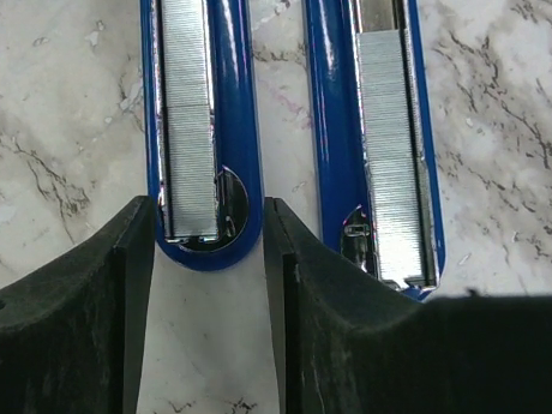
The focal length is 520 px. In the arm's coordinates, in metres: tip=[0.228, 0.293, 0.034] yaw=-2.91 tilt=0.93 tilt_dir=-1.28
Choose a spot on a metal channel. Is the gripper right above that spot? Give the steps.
Metal channel: at (186, 58)
Where the gripper would land: (211, 208)
Offset right in the image ≈ -0.005 m
Offset up in the image ≈ 0.042 m
Image right, in the arm's axes = (cos(yaw), sin(yaw)) = (cos(-2.91), sin(-2.91)) = (-0.973, -0.230)
Image up, in the arm's axes = (-sin(yaw), cos(yaw)) = (0.230, -0.973)
Move = offset right × image right + offset up × image up = -0.005 × (-0.973, -0.230) + 0.042 × (0.230, -0.973) = (0.015, -0.040) m
New position = tip + move = (0.228, 0.293) + (0.015, -0.040) = (0.243, 0.253) m
Length of the move = √(0.015² + (-0.040)²) = 0.043 m
Lined up (within 0.02 m)? 0.043 ≥ 0.02, so no
